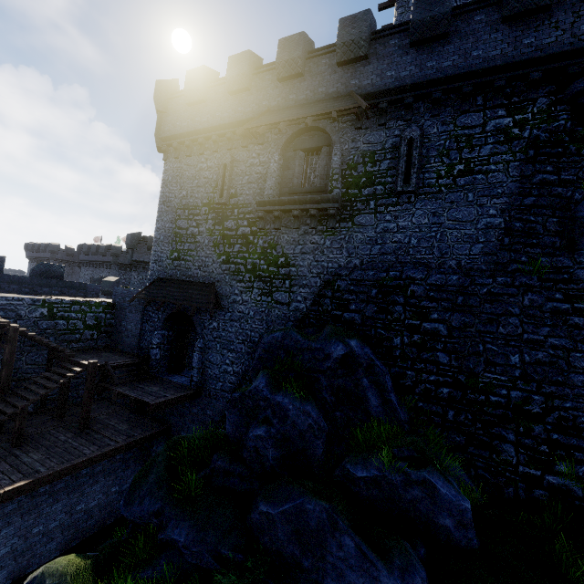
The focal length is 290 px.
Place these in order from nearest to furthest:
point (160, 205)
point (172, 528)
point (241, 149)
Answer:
1. point (172, 528)
2. point (241, 149)
3. point (160, 205)

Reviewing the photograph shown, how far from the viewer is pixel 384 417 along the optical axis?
9352mm

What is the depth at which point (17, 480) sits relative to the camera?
1016cm

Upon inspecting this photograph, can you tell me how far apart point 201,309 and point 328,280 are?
7305 millimetres

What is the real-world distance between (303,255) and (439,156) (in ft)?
21.6

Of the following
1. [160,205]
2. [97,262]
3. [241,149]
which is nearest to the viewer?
[241,149]

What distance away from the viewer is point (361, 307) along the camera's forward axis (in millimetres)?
11438

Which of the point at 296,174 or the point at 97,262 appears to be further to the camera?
the point at 97,262

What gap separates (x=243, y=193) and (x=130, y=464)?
48.1 feet

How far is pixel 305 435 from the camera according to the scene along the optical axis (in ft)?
27.8

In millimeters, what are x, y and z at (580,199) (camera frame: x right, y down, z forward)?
(9064, -2907, 9164)

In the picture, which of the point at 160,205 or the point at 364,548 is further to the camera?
the point at 160,205

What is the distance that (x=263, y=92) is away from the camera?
14.7 m

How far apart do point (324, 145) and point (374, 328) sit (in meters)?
8.81

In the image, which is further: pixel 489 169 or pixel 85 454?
pixel 85 454

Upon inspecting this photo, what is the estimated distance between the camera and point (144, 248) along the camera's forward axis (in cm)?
3538

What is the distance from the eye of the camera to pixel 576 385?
8258 millimetres

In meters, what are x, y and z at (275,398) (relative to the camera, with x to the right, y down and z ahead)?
(-0.52, 3.28, 9.02)

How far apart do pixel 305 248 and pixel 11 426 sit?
16020 millimetres

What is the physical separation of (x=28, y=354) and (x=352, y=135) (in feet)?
62.4

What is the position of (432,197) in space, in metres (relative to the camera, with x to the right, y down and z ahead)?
(5.39, -3.61, 11.16)

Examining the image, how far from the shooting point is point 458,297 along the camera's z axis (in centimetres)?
1009

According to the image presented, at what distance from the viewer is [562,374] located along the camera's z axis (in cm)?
844
